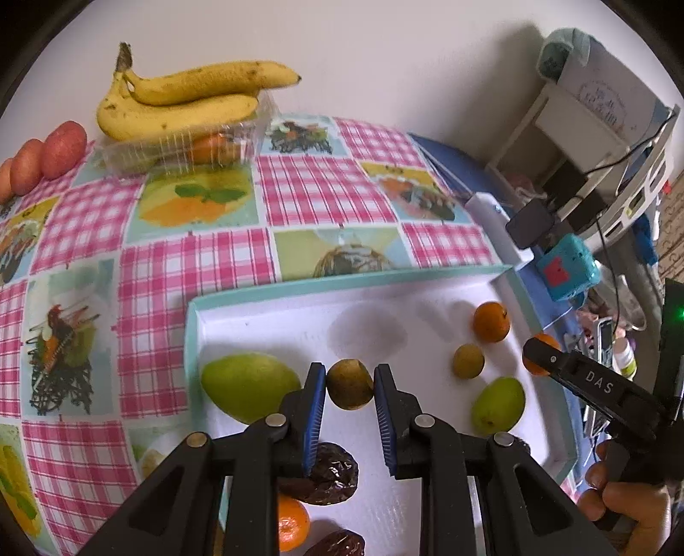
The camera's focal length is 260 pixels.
Say the depth of the point at (377, 259).
[A] 22 centimeters
[B] 37 centimeters
A
Say the depth of the point at (153, 362).
[A] 13 centimeters
[B] 8 centimeters
[C] 21 centimeters
[D] 5 centimeters
A
Say the depth of the point at (287, 507).
[A] 10 centimeters
[B] 14 centimeters
A
Say the depth of the point at (168, 257).
[A] 16 centimeters
[B] 7 centimeters
[C] 10 centimeters
[D] 4 centimeters
A
Say the depth of the point at (272, 479).
[A] 2 centimeters
[B] 5 centimeters
[C] 1 centimeter
[D] 3 centimeters
B
